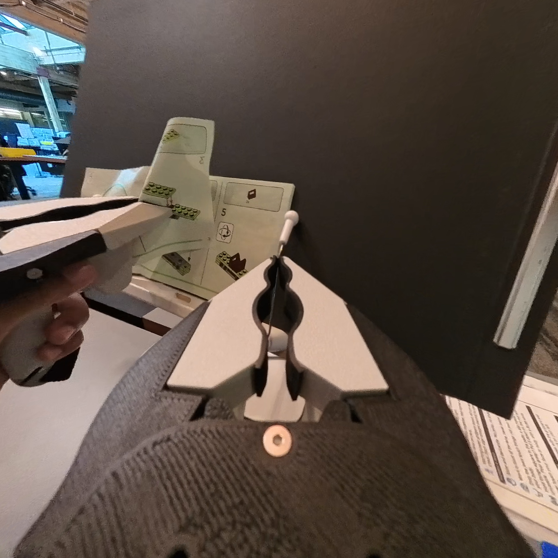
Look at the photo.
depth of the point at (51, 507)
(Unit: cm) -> 4.4cm, roughly.
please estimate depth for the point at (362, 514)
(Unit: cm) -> Depth: 4.1cm.
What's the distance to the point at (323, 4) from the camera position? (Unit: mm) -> It's roughly 161mm from the lens.
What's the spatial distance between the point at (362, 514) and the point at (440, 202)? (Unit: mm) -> I get 150mm.
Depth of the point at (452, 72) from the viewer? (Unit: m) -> Depth: 0.132m.
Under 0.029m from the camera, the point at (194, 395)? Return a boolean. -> false
